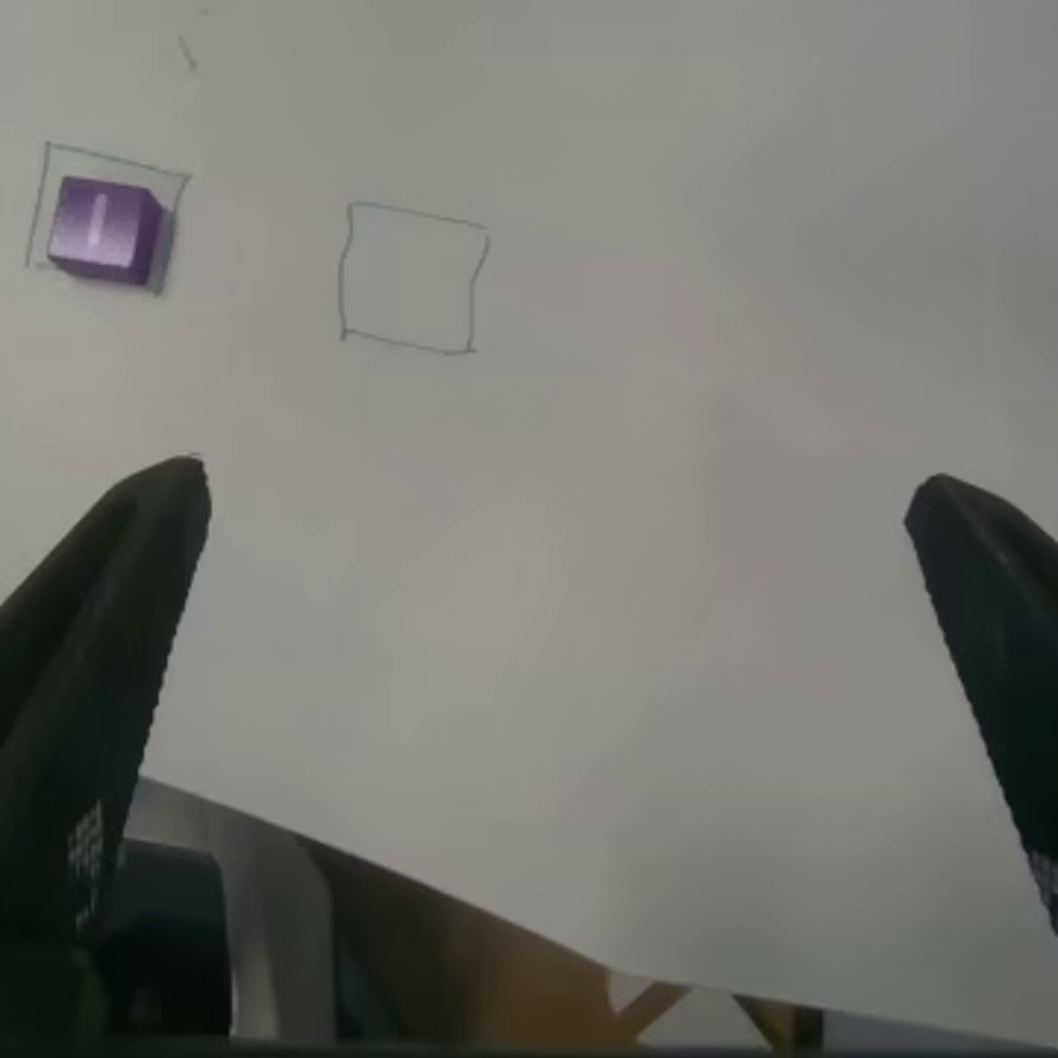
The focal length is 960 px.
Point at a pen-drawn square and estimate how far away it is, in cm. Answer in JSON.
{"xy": [415, 254], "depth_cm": 33.7}
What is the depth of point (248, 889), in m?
0.80
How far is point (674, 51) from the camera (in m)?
0.34
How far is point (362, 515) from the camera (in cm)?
33.2
